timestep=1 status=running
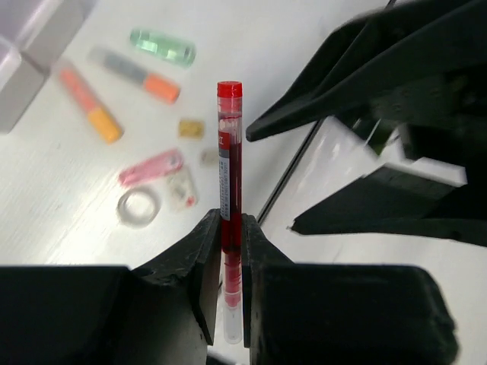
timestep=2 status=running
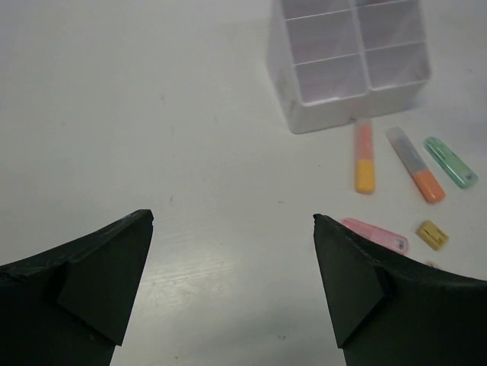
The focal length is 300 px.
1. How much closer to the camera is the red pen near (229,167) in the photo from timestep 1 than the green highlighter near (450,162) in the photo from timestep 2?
12in
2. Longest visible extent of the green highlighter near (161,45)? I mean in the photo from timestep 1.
about 3in
